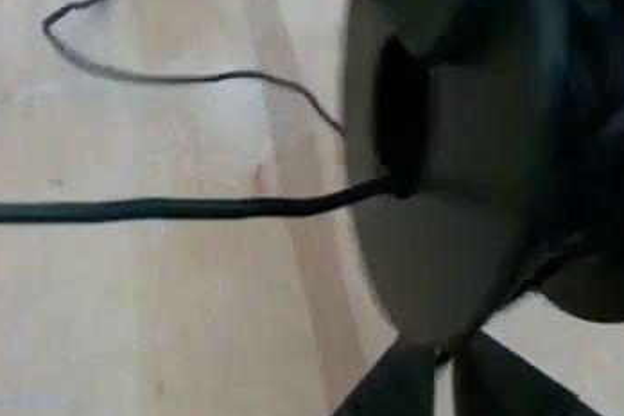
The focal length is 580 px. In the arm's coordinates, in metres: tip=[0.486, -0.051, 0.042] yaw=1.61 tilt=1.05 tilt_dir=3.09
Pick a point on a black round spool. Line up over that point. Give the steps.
Black round spool: at (452, 122)
Where the gripper would land: (445, 354)
Gap right in the image ≈ -0.011 m
Gap up in the image ≈ 0.003 m
Image right, in the arm's axes = (cos(yaw), sin(yaw)) = (cos(1.61), sin(1.61)) = (-0.039, 0.999)
Image up, in the arm's axes = (-sin(yaw), cos(yaw)) = (-0.999, -0.039)
Move = gap right · image right + gap up · image up = -0.011 · (-0.039, 0.999) + 0.003 · (-0.999, -0.039) = (-0.003, -0.011) m
Goal = tip + move = (0.486, -0.051) + (-0.003, -0.011) = (0.483, -0.062) m
Distance to move = √((-0.003)² + (-0.011)²) = 0.011 m
Lined up to begin with (within 0.02 m)? 0.011 < 0.02, so yes
